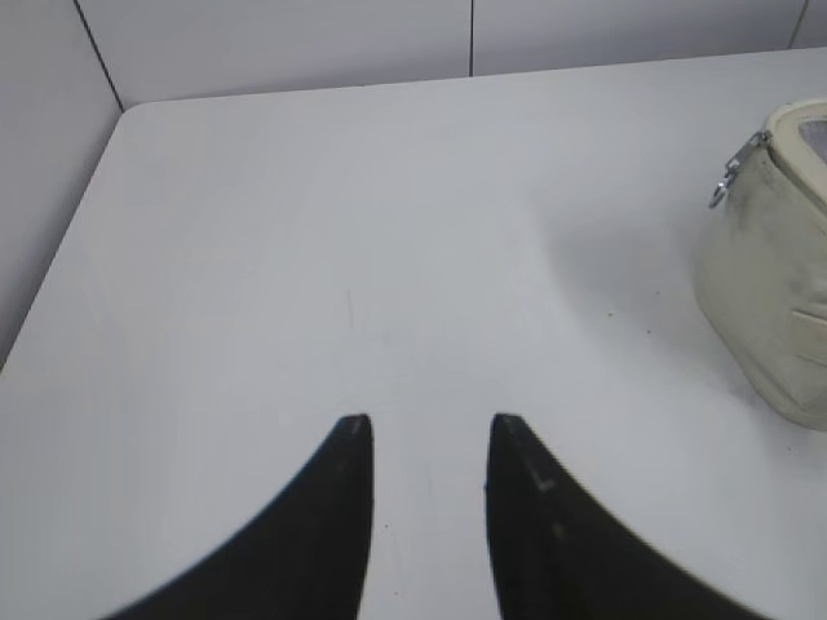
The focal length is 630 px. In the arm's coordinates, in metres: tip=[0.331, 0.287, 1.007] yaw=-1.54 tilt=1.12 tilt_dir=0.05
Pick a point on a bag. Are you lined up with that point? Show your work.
Bag: pixel (775, 286)
Spot straight below the gripper: below the image
Offset right in the image ≈ 0.195 m
Offset up in the image ≈ 0.190 m
Image right, in the arm's axes = (cos(yaw), sin(yaw)) = (cos(-1.54), sin(-1.54)) = (0.031, -1.000)
Image up, in the arm's axes = (-sin(yaw), cos(yaw)) = (1.000, 0.031)
Move = offset right × image right + offset up × image up = 0.195 × (0.031, -1.000) + 0.190 × (1.000, 0.031) = (0.196, -0.189) m
New position = tip + move = (0.331, 0.287) + (0.196, -0.189) = (0.527, 0.098) m
Distance to move = √(0.196² + (-0.189)²) = 0.272 m
Lined up (within 0.02 m)? 0.272 ≥ 0.02, so no
